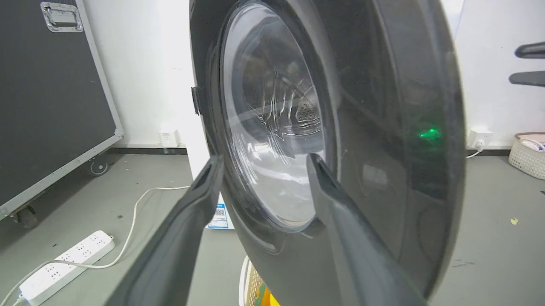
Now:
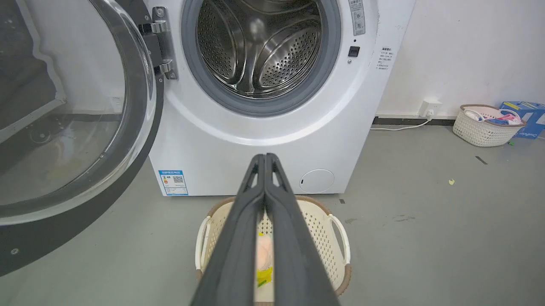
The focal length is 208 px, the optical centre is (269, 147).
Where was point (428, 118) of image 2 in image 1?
[478, 149]
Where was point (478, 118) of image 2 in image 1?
[538, 147]
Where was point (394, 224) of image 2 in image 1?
[450, 270]
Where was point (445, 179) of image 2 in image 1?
[507, 218]
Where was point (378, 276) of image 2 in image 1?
out of view
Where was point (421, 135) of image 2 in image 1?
[471, 168]
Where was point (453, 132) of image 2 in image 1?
[510, 164]
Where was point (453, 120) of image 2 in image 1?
[507, 150]
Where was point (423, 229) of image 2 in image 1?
[485, 278]
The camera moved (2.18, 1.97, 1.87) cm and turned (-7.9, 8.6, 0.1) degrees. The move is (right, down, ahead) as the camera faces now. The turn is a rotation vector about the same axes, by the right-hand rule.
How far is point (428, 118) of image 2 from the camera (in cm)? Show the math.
Match in image 1: (478, 149)
Lens distortion: too large to triangulate
Depth by eye ≈ 115.6 cm
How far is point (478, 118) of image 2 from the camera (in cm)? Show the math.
Match in image 1: (538, 147)
Lens distortion: too large to triangulate
Depth by eye ≈ 102.7 cm
